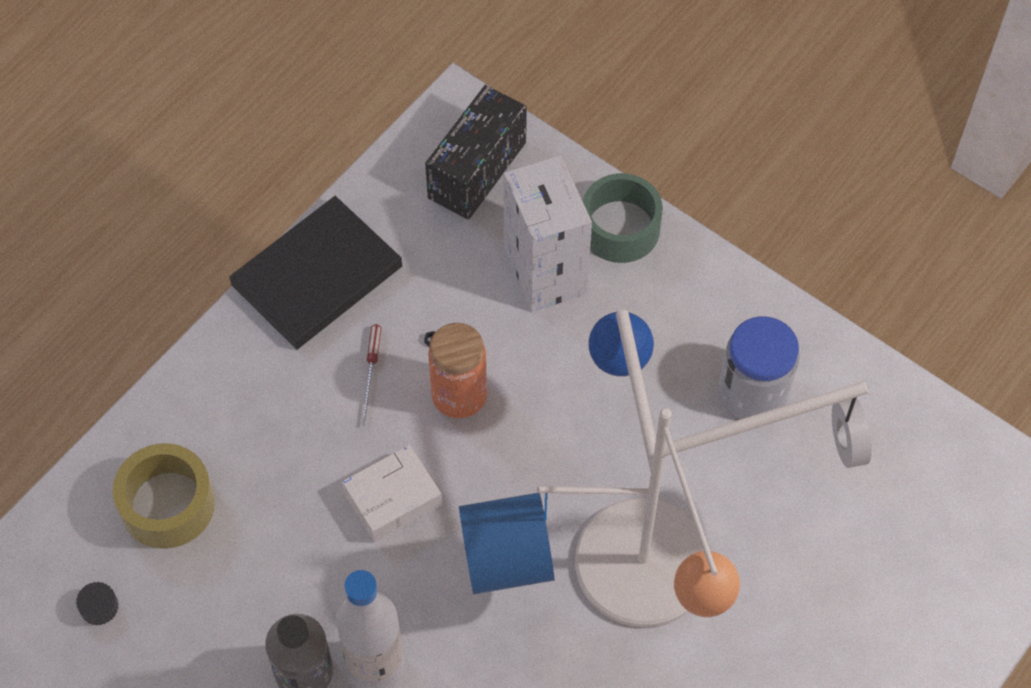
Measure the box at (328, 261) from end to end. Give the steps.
True span ≈ 16.4 cm
Opposite edges: (261, 314), (370, 228)
Apparent span = √((370 - 261)² + (314 - 228)²) = 139 px
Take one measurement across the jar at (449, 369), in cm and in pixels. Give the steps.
True span ≈ 6.0 cm
Opposite edges: (429, 370), (486, 369)
Apparent span = √((486 - 429)² + (370 - 369)²) = 57 px
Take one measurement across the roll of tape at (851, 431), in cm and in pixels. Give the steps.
True span ≈ 6.3 cm
Opposite edges: (845, 401), (858, 465)
Apparent span = √((858 - 845)² + (465 - 401)²) = 65 px
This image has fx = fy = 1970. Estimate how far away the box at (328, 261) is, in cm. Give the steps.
Depth = focal length · true span / apparent span = 1970 · 16.4 / 139 = 232.4 cm
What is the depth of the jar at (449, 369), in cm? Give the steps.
Depth = focal length · true span / apparent span = 1970 · 6.0 / 57 = 207.4 cm
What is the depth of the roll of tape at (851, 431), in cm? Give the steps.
Depth = focal length · true span / apparent span = 1970 · 6.3 / 65 = 190.9 cm
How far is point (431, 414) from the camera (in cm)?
219.1
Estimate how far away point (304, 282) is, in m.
2.25
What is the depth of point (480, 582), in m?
1.96
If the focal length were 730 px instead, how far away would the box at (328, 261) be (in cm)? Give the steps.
Depth = focal length · true span / apparent span = 730 · 16.4 / 139 = 86.1 cm
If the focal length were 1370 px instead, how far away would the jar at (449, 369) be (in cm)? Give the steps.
Depth = focal length · true span / apparent span = 1370 · 6.0 / 57 = 144.2 cm
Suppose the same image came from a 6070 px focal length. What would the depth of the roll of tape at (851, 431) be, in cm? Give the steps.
Depth = focal length · true span / apparent span = 6070 · 6.3 / 65 = 588.3 cm
